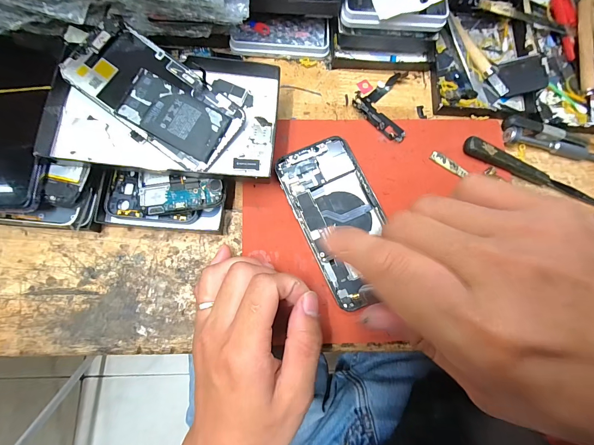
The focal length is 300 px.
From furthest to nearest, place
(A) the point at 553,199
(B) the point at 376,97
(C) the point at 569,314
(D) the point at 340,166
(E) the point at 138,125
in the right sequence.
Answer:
(B) the point at 376,97 → (D) the point at 340,166 → (E) the point at 138,125 → (A) the point at 553,199 → (C) the point at 569,314

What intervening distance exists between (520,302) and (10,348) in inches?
12.96

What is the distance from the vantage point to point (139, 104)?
24.0 centimetres

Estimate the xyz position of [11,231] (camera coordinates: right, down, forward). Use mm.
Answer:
(-237, 7, 251)

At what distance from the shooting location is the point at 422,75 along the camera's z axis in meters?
0.316

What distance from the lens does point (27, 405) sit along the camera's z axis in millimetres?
816

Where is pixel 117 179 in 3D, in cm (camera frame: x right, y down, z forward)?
(-15.5, -3.7, 26.1)

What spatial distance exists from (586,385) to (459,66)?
0.315m

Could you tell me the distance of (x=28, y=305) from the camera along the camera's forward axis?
24.0 cm

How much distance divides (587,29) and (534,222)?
0.349 meters

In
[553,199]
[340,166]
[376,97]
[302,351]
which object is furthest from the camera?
[376,97]

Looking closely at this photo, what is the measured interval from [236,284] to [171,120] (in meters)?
0.142

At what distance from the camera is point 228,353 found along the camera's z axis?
6.96 inches

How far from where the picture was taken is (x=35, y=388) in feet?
2.721

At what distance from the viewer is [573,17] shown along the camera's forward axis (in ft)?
1.056

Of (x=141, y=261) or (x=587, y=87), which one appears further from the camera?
(x=587, y=87)

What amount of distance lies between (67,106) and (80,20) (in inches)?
2.78

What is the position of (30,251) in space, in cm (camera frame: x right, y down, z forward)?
(-22.0, 2.4, 25.0)

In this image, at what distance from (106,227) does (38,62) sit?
0.190m

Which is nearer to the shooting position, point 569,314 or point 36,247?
point 569,314

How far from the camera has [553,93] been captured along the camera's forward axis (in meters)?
0.313

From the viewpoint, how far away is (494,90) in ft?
1.017

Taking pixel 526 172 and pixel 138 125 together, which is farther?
pixel 526 172
